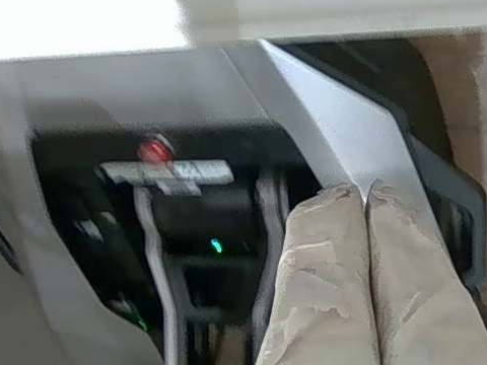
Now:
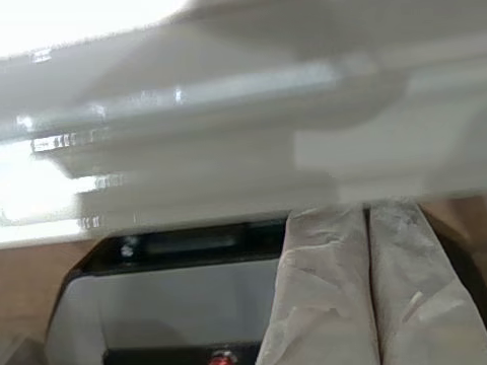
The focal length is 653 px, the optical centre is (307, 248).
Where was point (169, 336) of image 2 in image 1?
[99, 117]
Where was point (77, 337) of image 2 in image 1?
out of view
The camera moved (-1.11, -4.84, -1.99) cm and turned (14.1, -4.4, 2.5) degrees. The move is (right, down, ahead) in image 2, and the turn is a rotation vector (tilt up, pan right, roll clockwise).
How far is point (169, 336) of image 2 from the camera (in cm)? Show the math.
Match in image 1: (99, 117)
Lens distortion: small
Without the rotation = (99, 117) rotated by (-14.1, 4.4, -2.5) degrees = (154, 288)
Shift in y = 288 - 336 = -48 px
Pixels from centre = 288 - 248 = 40 px
Depth = (focal length * move down - pixels from centre * move ahead) / shift = (653 * (-4.84) - 40 * (-1.99)) / (-48) = (-3160.52 - (-79.6)) / (-48) = -3080.92 / (-48) = 64.2 cm
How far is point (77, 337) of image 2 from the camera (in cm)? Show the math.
Match in image 1: out of view, so can't triangulate
Depth by eye: about 66.2 cm
